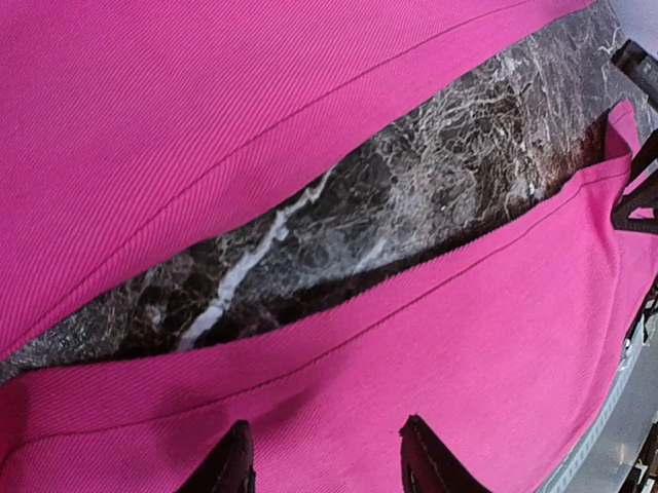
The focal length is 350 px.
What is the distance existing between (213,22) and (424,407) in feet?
0.566

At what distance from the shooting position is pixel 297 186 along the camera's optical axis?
113 mm

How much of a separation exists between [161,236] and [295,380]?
0.064 meters

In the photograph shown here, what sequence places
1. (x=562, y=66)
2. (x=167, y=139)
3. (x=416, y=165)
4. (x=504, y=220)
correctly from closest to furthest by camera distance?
(x=167, y=139), (x=416, y=165), (x=504, y=220), (x=562, y=66)

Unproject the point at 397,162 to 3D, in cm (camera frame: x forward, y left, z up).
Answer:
(13.5, -3.1, 3.4)

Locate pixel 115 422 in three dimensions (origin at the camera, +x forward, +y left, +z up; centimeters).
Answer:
(8.7, 6.3, -5.4)

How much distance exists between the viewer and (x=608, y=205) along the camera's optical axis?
7.86 inches

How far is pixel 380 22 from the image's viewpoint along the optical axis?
123mm

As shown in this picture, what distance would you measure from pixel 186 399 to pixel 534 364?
7.46 inches

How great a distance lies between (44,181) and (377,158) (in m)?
0.113

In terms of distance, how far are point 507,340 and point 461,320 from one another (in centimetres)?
4.3

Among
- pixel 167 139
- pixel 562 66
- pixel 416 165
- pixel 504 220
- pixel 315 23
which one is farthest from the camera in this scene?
pixel 562 66

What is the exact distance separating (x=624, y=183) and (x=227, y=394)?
300mm

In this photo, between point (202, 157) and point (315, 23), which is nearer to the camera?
point (202, 157)

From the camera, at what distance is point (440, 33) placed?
0.137 meters

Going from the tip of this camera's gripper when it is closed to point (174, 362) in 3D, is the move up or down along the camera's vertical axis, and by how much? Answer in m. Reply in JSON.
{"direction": "up", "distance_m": 0.020}

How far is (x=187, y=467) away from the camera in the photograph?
96mm

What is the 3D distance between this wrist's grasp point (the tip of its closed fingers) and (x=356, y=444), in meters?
0.041

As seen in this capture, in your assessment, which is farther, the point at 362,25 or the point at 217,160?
the point at 362,25

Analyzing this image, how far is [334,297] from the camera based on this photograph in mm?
124

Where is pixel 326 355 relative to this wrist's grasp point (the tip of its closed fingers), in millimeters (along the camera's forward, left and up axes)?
(26, 0, 17)

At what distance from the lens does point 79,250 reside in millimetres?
74

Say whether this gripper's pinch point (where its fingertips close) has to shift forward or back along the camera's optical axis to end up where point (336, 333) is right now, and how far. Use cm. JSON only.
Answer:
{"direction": "forward", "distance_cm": 2.7}

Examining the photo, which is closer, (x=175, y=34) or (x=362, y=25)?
(x=175, y=34)

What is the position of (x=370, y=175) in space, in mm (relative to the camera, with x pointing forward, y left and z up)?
(130, -19, 27)

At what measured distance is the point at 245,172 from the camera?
0.098 meters

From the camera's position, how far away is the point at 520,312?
0.168 m
